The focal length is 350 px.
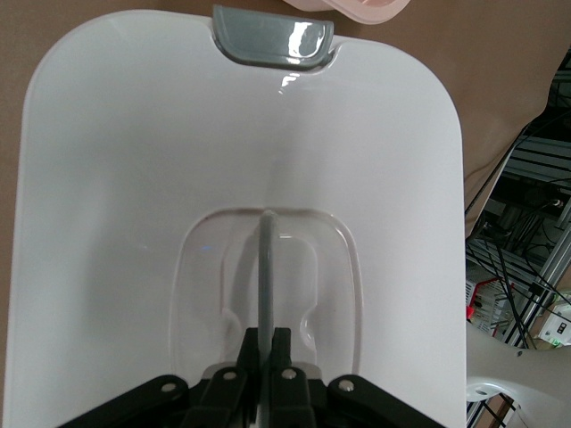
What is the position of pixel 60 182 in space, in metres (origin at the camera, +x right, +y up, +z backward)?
(-0.104, 0.016, -0.156)

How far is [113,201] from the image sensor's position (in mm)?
167

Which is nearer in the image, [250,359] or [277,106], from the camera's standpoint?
[250,359]

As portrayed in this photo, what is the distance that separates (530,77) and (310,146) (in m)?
0.69

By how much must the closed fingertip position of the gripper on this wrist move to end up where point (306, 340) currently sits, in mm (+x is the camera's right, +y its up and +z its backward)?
(20, -5, -26)

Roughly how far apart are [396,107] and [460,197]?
0.06m

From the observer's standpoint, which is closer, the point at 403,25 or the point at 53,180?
the point at 53,180

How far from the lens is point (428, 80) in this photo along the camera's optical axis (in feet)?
0.61

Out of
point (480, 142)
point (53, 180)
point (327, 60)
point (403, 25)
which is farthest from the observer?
point (480, 142)

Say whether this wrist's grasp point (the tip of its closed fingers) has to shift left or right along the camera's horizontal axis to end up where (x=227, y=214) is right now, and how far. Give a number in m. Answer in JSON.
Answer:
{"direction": "left", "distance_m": 0.022}

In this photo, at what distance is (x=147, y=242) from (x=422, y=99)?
164 mm

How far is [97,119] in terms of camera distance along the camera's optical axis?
0.16 meters

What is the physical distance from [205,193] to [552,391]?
491mm

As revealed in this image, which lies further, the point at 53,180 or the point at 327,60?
the point at 327,60

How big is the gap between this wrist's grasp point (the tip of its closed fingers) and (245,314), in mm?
26

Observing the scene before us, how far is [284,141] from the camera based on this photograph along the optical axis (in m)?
0.18

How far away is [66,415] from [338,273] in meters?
0.15

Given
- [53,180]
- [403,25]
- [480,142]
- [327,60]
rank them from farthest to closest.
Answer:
1. [480,142]
2. [403,25]
3. [327,60]
4. [53,180]

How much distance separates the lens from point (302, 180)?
0.617 feet

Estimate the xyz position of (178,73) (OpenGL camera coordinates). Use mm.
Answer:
(-52, 69, -164)

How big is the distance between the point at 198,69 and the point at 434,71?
19.12 inches

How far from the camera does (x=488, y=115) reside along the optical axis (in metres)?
0.65

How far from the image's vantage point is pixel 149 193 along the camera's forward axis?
0.567 feet

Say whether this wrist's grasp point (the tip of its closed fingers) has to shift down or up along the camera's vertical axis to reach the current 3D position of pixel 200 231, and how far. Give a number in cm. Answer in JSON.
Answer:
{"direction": "up", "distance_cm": 5.5}

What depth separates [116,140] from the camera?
165 millimetres

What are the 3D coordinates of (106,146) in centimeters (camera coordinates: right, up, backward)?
(-8.6, 3.4, -16.3)

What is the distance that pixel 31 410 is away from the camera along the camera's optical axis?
0.15 metres
